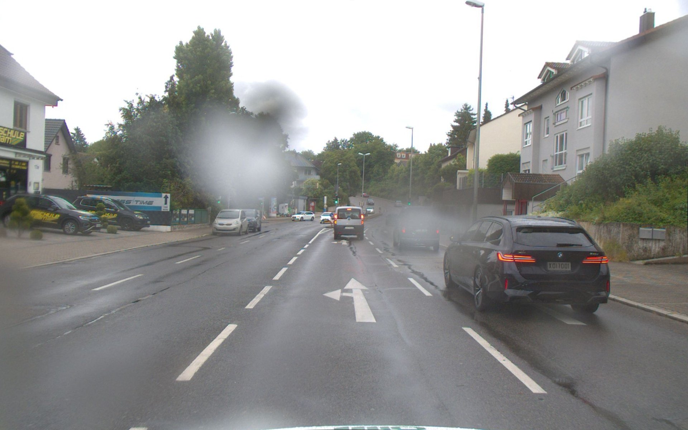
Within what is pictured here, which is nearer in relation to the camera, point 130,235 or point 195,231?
point 130,235

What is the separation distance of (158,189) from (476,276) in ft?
101

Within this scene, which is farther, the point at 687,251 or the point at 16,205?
the point at 16,205

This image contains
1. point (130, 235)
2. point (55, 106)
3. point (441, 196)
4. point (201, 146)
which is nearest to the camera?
point (130, 235)

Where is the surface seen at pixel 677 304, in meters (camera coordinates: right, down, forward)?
(5.68, 1.53, 10.03)

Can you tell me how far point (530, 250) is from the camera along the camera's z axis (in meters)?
8.27

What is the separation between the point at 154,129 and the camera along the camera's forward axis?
3675cm

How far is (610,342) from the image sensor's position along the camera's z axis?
8.06 metres

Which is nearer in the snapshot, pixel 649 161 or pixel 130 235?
pixel 649 161

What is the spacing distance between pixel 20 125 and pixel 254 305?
989 inches

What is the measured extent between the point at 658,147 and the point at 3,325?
20.8 m

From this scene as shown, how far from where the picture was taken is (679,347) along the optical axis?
705 cm

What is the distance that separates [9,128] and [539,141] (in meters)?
32.4

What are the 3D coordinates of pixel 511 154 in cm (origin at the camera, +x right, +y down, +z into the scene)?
(1250, -419, 4459)

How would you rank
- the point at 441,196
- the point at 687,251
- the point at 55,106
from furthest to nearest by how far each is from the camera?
the point at 441,196, the point at 55,106, the point at 687,251

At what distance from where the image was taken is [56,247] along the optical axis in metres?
19.7

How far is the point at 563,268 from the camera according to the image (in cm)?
819

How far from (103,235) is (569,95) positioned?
2777 cm

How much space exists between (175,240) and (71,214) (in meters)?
4.73

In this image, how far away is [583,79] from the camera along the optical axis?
34.0 metres

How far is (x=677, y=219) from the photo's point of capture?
1816 centimetres

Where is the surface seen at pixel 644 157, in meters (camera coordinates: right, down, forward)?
(10.59, -1.86, 20.80)

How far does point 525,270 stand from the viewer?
27.2 ft
